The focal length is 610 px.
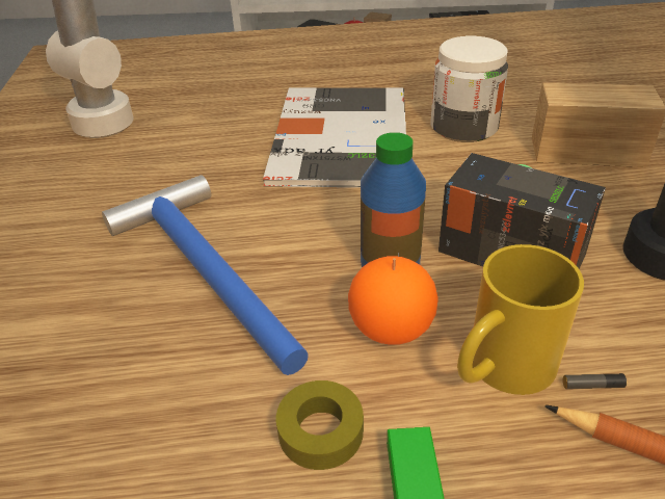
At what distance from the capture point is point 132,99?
2.868 ft

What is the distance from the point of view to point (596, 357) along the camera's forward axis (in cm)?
48.5

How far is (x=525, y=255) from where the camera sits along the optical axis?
457 mm

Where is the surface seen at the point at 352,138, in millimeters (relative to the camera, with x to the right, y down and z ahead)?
(25, -135, 747)

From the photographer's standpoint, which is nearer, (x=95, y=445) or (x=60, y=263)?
(x=95, y=445)

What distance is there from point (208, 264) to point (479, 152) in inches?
14.27

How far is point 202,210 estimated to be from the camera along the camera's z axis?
657 mm

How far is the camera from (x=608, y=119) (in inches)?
26.10

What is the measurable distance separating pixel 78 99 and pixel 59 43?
7.0 centimetres

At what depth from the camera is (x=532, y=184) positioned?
536 millimetres

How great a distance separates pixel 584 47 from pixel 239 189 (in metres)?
0.626

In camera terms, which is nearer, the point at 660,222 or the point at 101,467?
the point at 101,467

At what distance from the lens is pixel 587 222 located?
0.492 metres

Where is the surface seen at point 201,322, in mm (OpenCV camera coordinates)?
(-113, 63, 529)

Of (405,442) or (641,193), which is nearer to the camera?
(405,442)

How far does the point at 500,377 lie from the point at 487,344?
0.029m

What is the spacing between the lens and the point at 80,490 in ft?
1.351
